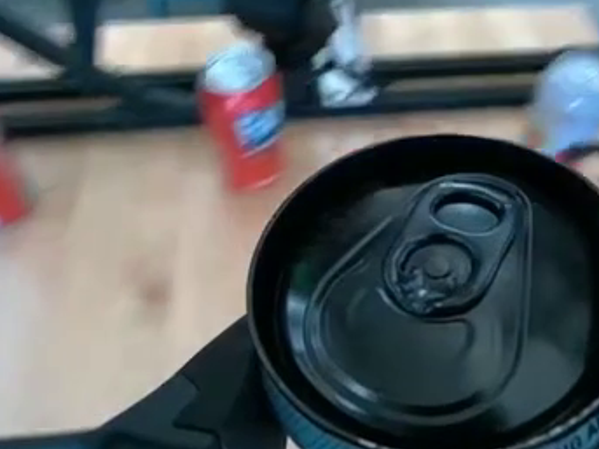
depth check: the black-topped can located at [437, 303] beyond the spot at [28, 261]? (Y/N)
N
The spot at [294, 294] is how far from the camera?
about 8.8 cm
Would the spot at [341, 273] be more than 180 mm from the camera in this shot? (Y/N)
N
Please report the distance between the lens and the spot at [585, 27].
about 68.7 cm
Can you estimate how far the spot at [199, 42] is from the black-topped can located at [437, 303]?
about 65.0 cm
